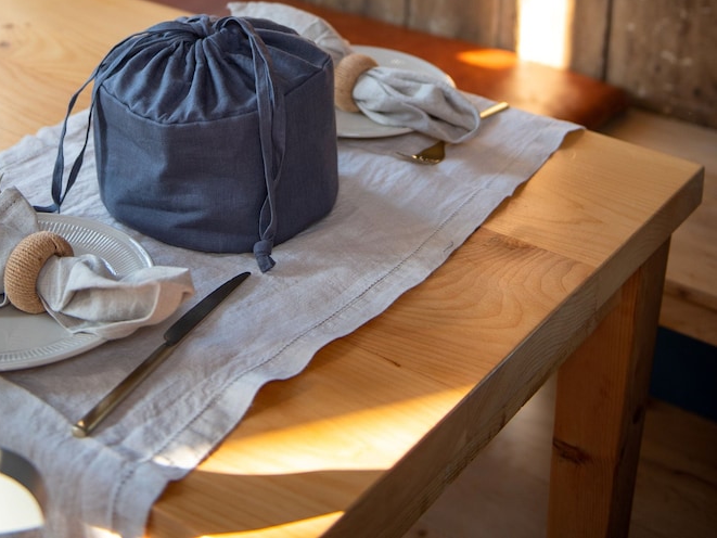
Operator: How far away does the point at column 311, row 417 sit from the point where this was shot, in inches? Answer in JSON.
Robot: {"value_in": 47.8}
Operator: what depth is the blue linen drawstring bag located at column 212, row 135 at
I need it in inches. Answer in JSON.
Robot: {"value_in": 52.1}
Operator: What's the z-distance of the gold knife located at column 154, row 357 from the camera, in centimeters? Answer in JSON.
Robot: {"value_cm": 123.7}
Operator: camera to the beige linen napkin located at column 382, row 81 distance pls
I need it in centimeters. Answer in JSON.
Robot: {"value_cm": 158.0}
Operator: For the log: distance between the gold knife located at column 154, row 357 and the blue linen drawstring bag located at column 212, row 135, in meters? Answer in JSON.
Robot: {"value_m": 0.186}
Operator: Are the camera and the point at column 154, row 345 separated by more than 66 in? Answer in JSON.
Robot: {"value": false}
